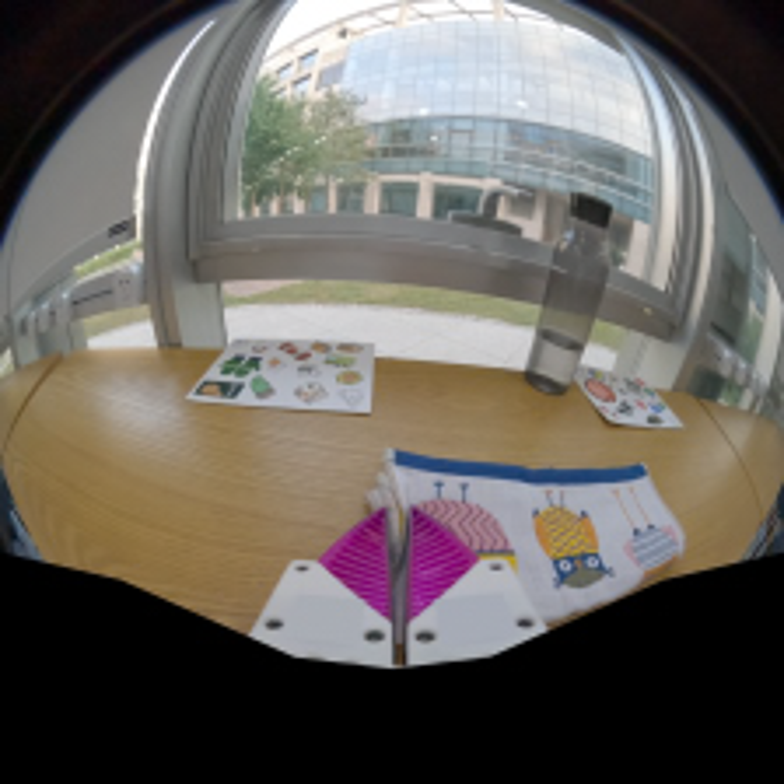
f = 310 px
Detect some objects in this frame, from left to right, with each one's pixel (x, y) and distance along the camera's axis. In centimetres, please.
white sticker sheet: [250, 372], 34.3 cm
clear water bottle: [579, 271], 27.2 cm
white sticker sheet: [621, 400], 35.9 cm

